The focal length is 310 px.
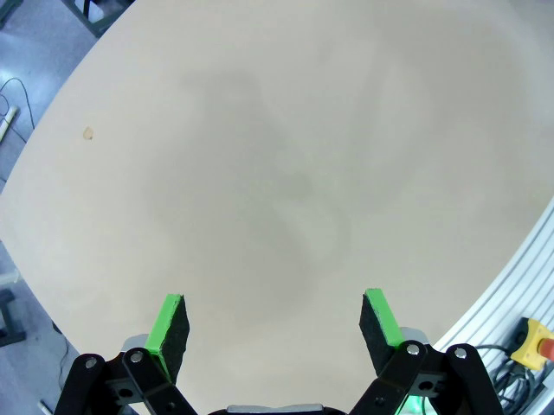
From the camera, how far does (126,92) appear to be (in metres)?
0.343

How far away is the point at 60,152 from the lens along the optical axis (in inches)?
14.03

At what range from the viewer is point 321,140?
0.324 m

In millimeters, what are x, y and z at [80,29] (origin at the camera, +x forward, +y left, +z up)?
(1262, 1070, 997)

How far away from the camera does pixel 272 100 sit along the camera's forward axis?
1.071 ft

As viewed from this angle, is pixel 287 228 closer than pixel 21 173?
Yes

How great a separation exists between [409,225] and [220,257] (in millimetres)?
209

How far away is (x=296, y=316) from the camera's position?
0.334 metres

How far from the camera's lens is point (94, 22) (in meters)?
1.119

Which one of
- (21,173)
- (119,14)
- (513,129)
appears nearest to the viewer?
(513,129)

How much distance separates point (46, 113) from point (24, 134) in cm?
145.5

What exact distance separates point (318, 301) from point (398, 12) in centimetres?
35.6

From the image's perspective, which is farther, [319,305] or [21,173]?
[21,173]

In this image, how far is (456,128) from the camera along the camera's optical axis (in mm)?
308

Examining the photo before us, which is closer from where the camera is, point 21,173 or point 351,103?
point 351,103

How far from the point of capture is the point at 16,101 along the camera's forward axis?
131.0 cm

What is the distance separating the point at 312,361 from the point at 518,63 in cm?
46.8

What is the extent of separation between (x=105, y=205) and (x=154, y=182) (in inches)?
3.02

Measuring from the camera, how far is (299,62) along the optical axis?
32.2 centimetres

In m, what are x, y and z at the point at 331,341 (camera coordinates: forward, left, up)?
(0.331, -0.062, -0.145)

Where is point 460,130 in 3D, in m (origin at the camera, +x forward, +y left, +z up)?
(0.308, -0.209, 0.094)

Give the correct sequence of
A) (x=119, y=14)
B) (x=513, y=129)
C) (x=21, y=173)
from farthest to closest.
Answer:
(x=119, y=14) > (x=21, y=173) > (x=513, y=129)

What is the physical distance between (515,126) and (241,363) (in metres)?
0.445
